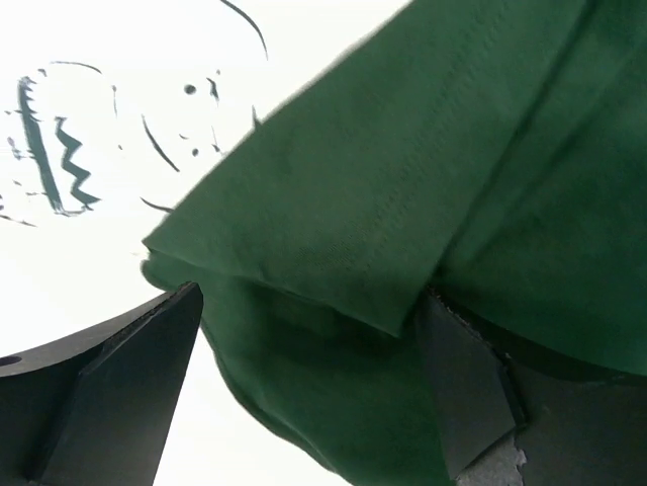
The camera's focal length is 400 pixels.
Seen from the camera, of point [213, 444] and the folded green cloth at pixel [404, 203] the further one is point [213, 444].
The distance from point [373, 441] to the folded green cloth at pixel [404, 203] is 99 mm.
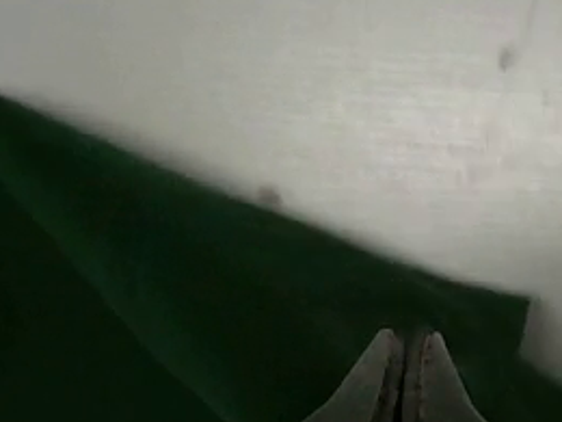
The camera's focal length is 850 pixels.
The distance from the green sleeve at pixel [78, 293] to point [524, 381] is 127 mm.
